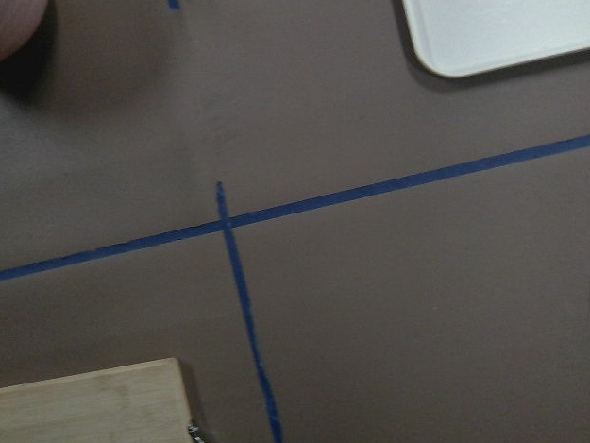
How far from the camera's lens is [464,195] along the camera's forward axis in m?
0.379

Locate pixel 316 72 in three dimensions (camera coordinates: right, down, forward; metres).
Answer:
(0.020, -0.134, 0.396)

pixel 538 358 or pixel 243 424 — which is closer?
pixel 538 358

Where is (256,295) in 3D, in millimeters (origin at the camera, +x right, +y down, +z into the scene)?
(-35, 67, 399)

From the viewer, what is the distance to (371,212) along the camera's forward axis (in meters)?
0.388

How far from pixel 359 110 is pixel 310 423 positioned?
0.283 meters

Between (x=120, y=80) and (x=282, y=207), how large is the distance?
0.197m

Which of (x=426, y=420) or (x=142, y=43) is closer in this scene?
(x=426, y=420)

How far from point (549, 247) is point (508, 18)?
0.651 feet

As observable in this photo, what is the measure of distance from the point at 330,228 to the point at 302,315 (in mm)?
82

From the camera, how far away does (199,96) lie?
0.408m

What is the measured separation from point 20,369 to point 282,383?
0.841ft

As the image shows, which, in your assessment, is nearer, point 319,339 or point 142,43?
point 319,339

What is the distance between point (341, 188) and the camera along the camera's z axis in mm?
391

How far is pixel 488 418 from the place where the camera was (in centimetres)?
37.3

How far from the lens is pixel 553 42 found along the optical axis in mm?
370

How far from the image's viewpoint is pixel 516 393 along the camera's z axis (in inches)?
14.59

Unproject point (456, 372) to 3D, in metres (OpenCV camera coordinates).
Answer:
(0.139, 0.130, 0.377)

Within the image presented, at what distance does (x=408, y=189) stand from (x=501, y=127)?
0.094 m

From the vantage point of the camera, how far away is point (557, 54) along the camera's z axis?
1.213 feet

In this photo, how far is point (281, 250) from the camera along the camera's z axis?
1.302 feet
